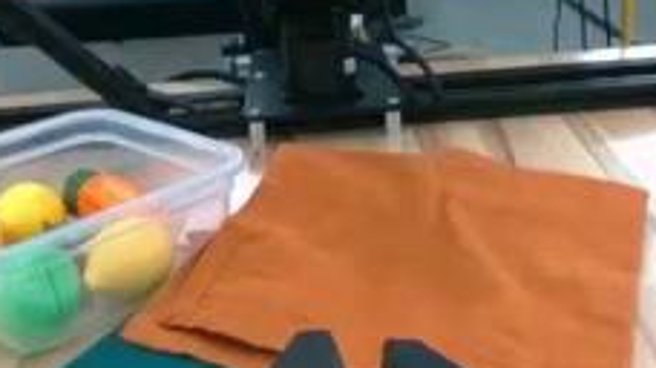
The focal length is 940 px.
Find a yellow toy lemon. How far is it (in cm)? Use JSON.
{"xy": [130, 251], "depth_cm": 48.4}
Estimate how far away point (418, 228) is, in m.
0.535
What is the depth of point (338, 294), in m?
0.480
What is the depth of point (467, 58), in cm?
88.4
